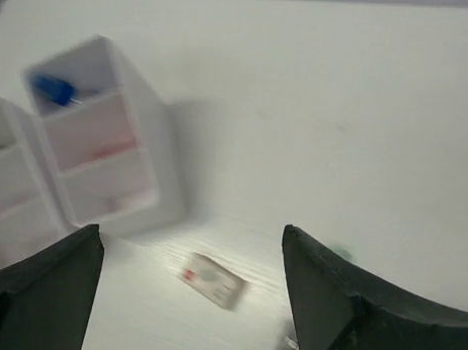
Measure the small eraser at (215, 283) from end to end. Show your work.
Actual size ~ 5.6 cm
Edge pixels: (187, 266), (238, 297)
Size in pixels = sqrt((238 - 187)**2 + (297 - 266)**2) = 60 px
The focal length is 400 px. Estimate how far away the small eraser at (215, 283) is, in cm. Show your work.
Depth = focal length * actual size / size in pixels = 400 * 5.6 / 60 = 37.3 cm
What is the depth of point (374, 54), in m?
0.398
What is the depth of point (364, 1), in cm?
42.1
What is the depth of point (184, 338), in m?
0.381
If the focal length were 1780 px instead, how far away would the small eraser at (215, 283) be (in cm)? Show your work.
Depth = focal length * actual size / size in pixels = 1780 * 5.6 / 60 = 166.1 cm
